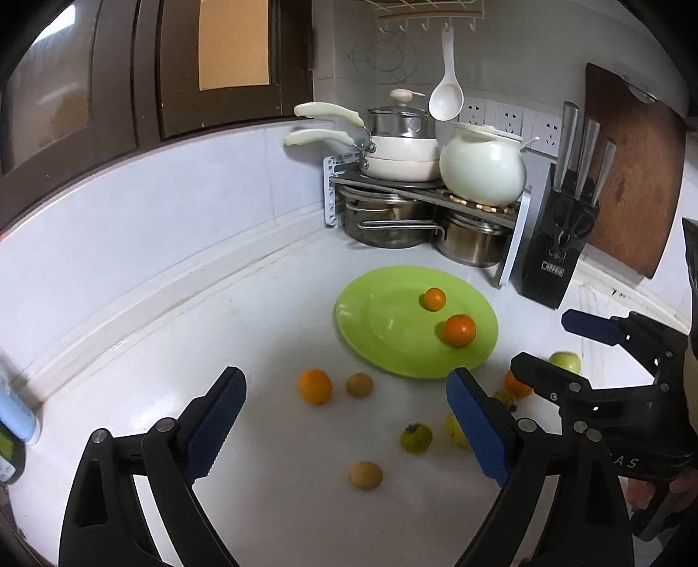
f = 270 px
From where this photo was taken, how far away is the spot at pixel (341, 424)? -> 9.5 in.
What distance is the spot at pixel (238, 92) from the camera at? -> 14.5 in.
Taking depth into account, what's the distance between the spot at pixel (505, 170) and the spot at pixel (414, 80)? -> 11.8 in.
